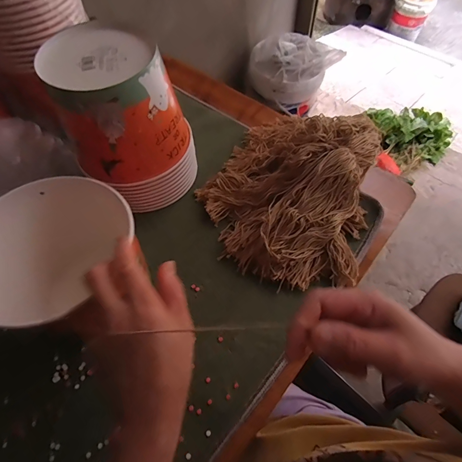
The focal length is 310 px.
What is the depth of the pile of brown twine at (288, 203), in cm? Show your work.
Edge pixels: (194, 195), (359, 195)
Physical size ≈ 23.8 cm
Size in pixels = 359 − 194 = 165 px
Depth = focal length × physical size / size in pixels = 310 × 23.8 / 165 = 44.7 cm
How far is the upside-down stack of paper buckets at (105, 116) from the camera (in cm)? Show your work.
Edge pixels: (79, 23), (168, 205)
Physical size ≈ 27.3 cm
Size in pixels = √((168 − 79)² + (205 − 23)²) = 203 px
Depth = focal length × physical size / size in pixels = 310 × 27.3 / 203 = 41.7 cm
